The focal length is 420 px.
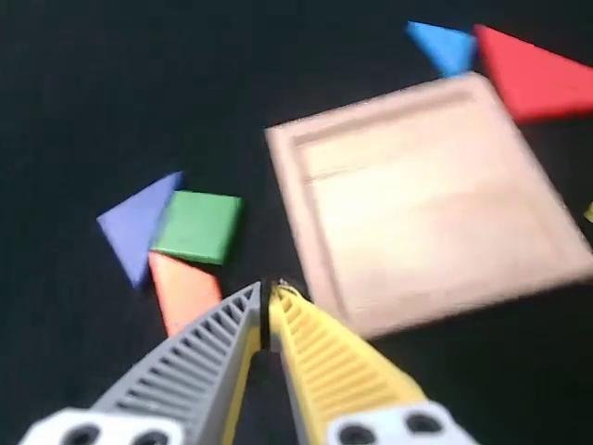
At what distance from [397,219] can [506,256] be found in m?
0.049

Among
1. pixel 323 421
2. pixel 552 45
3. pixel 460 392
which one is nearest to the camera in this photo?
pixel 323 421

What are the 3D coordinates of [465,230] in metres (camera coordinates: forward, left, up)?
(0.194, -0.082, -0.006)

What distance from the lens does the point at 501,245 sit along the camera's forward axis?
0.189m

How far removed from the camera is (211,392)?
0.272 feet

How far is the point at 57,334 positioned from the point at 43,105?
15.2 centimetres

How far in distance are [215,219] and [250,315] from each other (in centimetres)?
10.4

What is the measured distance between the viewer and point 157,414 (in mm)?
76

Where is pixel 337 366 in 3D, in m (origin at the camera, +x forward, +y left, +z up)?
(0.090, -0.011, -0.032)

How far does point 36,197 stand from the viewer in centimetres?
24.2

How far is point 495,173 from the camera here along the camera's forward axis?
204 mm

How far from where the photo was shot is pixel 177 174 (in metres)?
0.227

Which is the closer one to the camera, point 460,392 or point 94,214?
point 460,392

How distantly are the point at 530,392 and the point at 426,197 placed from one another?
0.300 ft

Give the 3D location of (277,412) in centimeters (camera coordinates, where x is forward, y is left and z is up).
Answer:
(17.7, 0.4, -8.1)

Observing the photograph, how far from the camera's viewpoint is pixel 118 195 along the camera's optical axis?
238mm

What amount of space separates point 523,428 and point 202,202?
170mm

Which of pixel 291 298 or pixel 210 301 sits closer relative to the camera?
pixel 291 298

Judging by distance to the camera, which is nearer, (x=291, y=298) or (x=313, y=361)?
(x=313, y=361)

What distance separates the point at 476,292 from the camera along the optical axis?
18.3 cm

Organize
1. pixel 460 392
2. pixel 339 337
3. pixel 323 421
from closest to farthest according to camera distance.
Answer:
pixel 323 421
pixel 339 337
pixel 460 392

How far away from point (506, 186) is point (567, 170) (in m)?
0.032

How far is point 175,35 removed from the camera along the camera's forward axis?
278 millimetres
